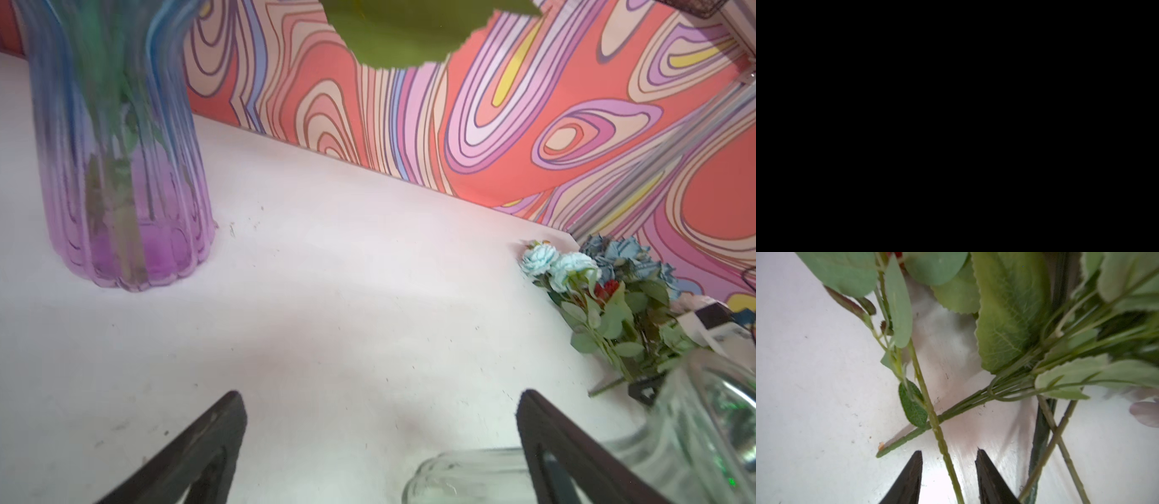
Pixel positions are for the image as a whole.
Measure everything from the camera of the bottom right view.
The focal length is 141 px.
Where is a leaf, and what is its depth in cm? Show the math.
Pixel: (913, 409)
Edge pixels: (903, 408), (923, 401)
Size in the image = sqrt((923 - 903)**2 + (408 - 401)**2) = 21 px
Real size ~ 1.3 cm
Depth = focal length * real size / size in the image = 141 * 1.3 / 21 = 8.7 cm
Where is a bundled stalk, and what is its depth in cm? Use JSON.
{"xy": [963, 404], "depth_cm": 12.4}
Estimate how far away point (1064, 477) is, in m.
0.118
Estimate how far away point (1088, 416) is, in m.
0.118
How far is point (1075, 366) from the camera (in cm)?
6.6
